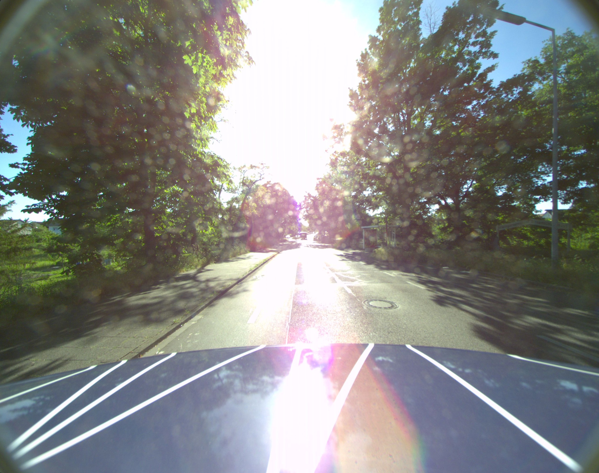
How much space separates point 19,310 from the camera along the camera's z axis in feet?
13.7

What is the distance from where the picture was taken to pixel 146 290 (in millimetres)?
6509

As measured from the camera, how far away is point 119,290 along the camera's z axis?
587 centimetres

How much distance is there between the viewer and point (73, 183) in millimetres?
7140

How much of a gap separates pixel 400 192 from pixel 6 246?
71.8ft

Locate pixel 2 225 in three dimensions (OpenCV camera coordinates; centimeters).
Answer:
(-1344, -58, 948)

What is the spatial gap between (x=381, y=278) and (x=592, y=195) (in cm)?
1249

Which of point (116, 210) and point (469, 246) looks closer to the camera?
point (116, 210)

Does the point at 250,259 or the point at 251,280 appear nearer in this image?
the point at 251,280

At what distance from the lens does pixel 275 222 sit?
4230cm

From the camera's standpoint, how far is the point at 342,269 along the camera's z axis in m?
10.4

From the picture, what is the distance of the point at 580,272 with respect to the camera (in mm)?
5893

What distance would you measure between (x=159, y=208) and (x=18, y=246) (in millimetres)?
5347

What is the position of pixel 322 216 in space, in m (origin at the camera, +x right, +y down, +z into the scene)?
(5.14, -5.11, 49.29)

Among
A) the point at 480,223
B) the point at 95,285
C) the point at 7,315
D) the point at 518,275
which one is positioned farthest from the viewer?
the point at 480,223

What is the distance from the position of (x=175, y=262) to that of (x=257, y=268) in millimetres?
3947

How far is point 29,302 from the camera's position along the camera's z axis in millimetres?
4458

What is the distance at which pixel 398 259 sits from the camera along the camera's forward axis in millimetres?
12213

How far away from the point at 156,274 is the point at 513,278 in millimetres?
12407

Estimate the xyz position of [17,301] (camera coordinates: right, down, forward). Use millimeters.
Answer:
(-5819, 1284, 4328)

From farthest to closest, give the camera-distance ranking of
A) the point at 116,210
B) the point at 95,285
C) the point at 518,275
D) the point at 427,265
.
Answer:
the point at 427,265
the point at 518,275
the point at 116,210
the point at 95,285

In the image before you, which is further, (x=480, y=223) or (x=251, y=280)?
(x=480, y=223)

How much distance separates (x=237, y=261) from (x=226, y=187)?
5.82 meters
